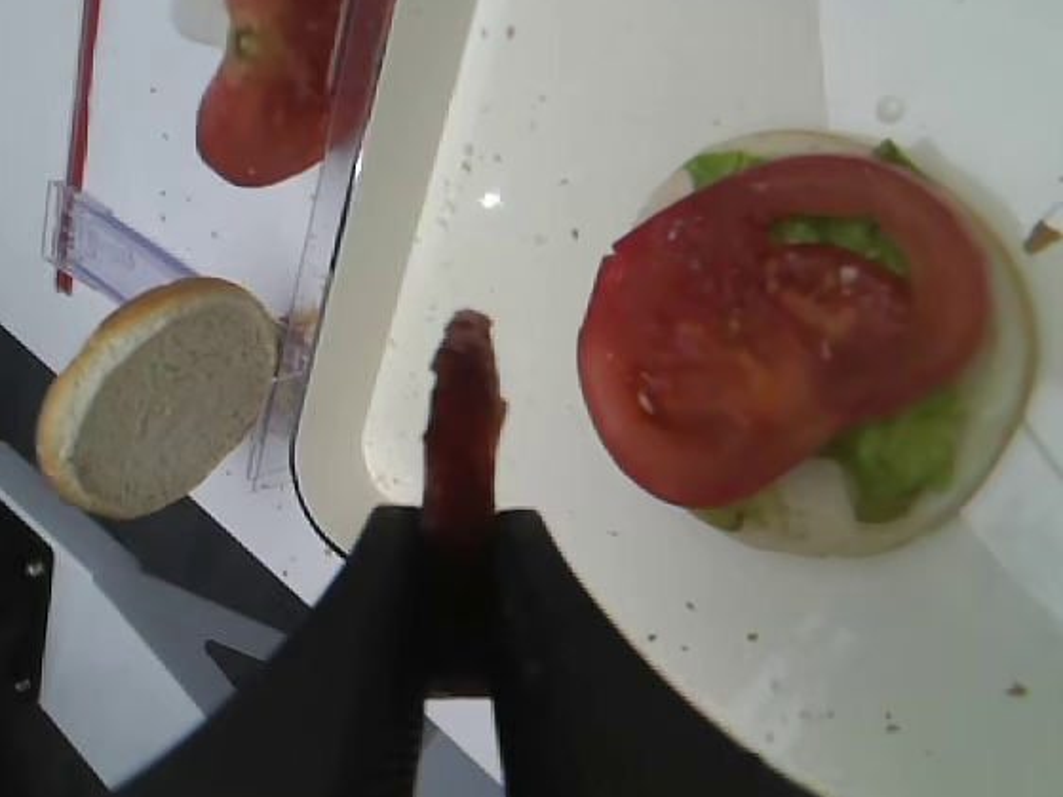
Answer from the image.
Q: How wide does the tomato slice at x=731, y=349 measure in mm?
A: 58 mm
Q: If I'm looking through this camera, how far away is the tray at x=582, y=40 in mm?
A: 245 mm
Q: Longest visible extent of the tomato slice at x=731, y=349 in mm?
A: 88 mm
